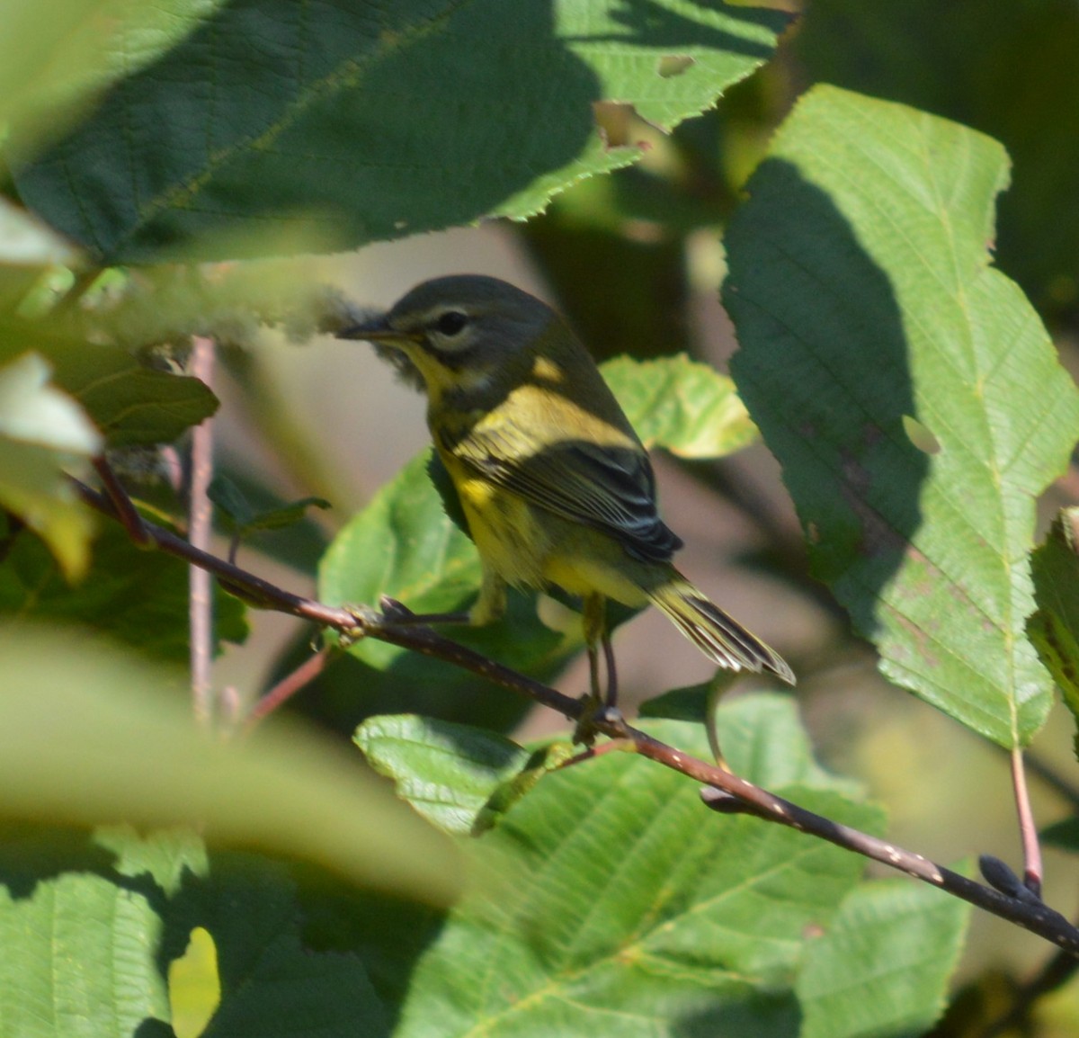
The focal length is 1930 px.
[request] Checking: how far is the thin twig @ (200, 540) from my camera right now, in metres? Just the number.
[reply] 0.342
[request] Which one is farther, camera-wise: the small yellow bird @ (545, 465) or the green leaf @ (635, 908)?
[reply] small yellow bird
